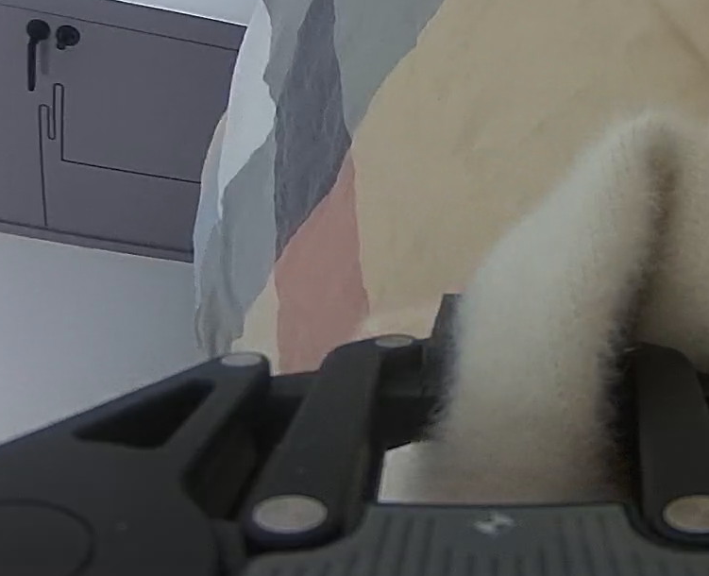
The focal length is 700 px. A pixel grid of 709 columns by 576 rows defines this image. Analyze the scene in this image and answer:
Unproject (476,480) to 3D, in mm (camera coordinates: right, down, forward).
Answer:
(17, 28, 99)

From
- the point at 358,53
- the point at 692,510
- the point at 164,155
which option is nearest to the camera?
the point at 692,510

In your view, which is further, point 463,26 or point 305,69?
point 305,69

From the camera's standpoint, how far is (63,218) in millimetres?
1955

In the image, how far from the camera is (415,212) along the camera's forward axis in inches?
12.88

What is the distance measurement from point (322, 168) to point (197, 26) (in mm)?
994

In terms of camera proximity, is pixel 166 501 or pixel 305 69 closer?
pixel 166 501

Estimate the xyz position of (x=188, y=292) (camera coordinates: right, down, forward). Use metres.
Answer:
(-0.511, 0.025, 2.141)

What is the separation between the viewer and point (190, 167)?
5.843 ft

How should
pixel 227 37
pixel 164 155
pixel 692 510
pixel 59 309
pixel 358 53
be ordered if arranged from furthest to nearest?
pixel 59 309
pixel 164 155
pixel 227 37
pixel 358 53
pixel 692 510

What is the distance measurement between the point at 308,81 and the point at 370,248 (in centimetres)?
23.0

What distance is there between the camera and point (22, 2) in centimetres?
123.4

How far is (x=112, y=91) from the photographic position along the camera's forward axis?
4.902 feet

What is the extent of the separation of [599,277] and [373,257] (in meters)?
0.279

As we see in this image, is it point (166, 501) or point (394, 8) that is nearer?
point (166, 501)

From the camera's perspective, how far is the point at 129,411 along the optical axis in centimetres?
8.6

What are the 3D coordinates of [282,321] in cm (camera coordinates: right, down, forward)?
(-5.8, 2.8, 56.7)

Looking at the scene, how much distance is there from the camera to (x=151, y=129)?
5.349 feet

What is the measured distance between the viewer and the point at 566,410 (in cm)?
9.3

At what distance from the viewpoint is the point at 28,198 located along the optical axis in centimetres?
185.6

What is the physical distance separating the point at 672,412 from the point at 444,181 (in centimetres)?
23.0

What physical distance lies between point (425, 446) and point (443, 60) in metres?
0.244

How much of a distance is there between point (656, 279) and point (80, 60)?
1526 millimetres
